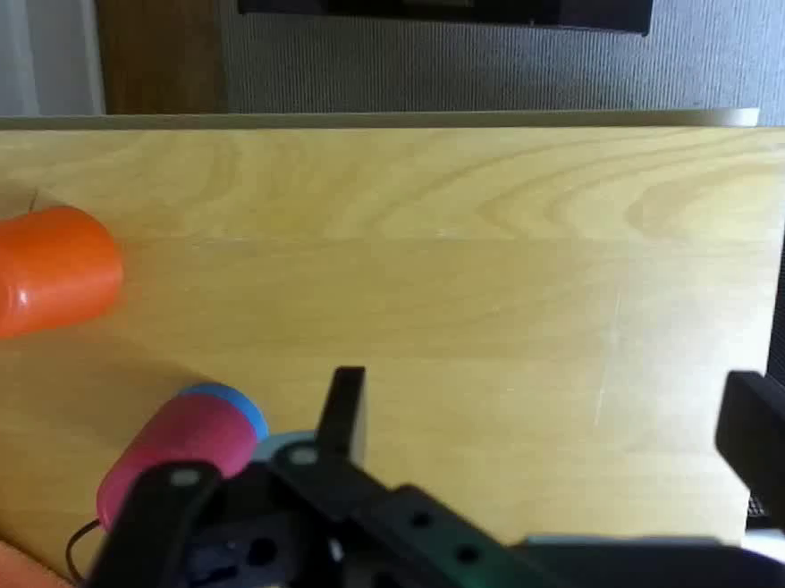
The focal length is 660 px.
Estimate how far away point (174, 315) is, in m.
0.43
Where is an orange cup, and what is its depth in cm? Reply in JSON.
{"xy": [25, 273], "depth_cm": 35.2}
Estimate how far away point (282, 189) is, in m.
0.41
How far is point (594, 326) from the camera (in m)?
0.42
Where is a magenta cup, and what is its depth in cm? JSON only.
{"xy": [186, 439], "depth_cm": 38.1}
